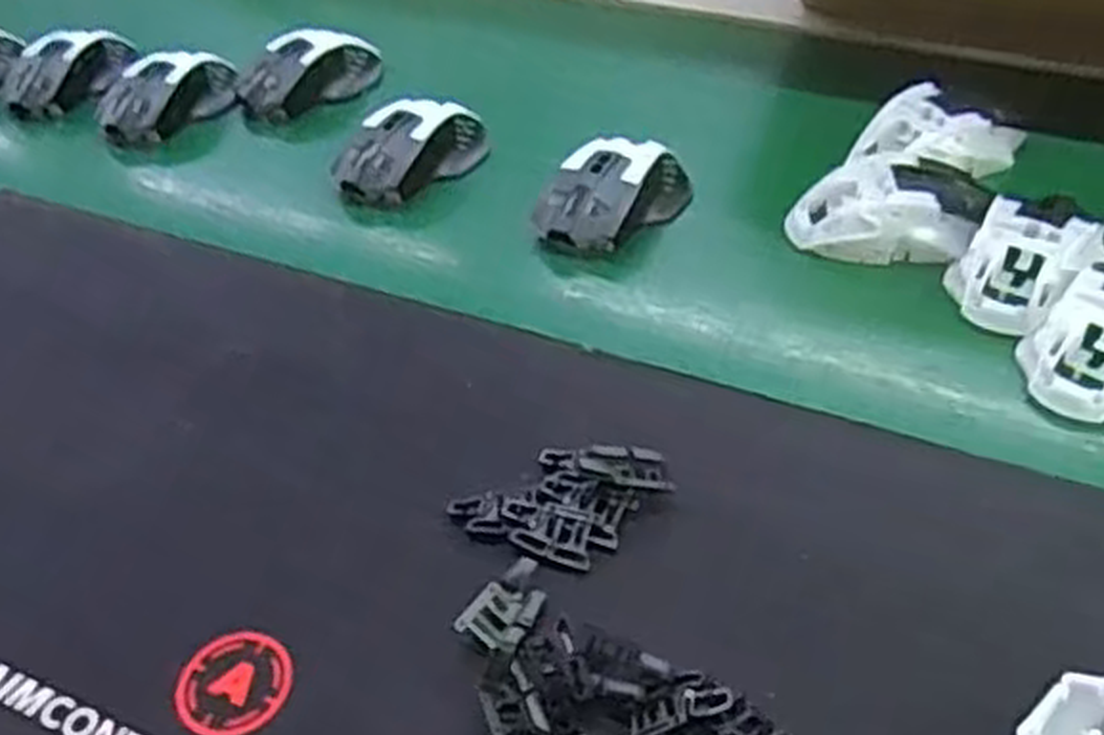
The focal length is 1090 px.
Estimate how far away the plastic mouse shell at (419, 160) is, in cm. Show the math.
Edges: (335, 184), (477, 115)
Real span ≈ 10.5 cm
Apparent span = sqrt((477 - 335)^2 + (184 - 115)^2) = 158 px
Depth = focal length * real span / apparent span = 1090 * 10.5 / 158 = 72.4 cm
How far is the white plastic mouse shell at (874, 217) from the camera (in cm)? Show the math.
Edges: (789, 210), (985, 210)
Real span ≈ 11.3 cm
Apparent span = 985 - 789 = 196 px
Depth = focal length * real span / apparent span = 1090 * 11.3 / 196 = 62.8 cm
